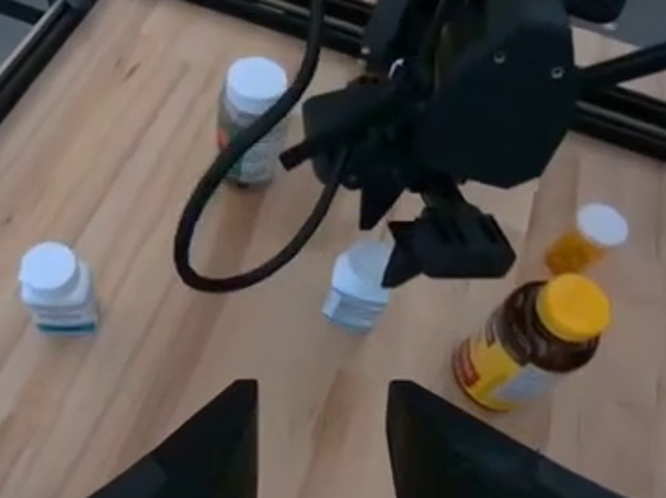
A sideways reach starts at the white bottle at [54, 274] and ends at the white cap at [599, 220]. Which image direction is that, right or left?
right
If this photo is mirrored horizontally, which side of the white bottle at [54, 274] will the white cap at [599, 220] be on, right or left?
left
